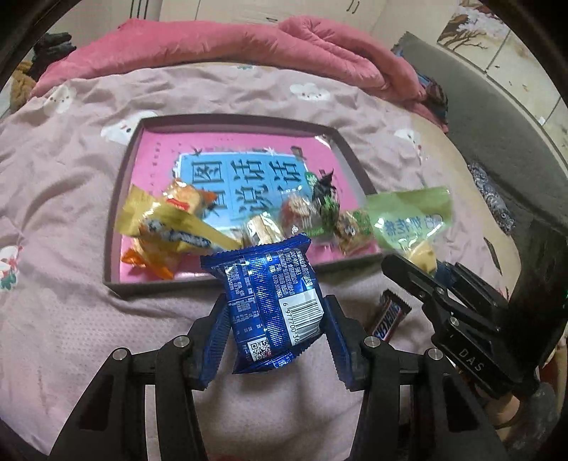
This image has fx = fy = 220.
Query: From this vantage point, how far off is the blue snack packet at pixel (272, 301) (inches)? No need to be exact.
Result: That's 4in.
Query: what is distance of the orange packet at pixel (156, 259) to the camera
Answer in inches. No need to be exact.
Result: That's 6in.
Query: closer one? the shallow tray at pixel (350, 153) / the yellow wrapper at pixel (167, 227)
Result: The closer one is the yellow wrapper.
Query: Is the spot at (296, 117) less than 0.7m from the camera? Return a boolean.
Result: true
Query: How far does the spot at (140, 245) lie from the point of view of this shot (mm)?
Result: I'd estimate 152mm.
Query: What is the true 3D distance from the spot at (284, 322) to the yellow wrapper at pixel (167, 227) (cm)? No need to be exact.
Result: 10cm or so.
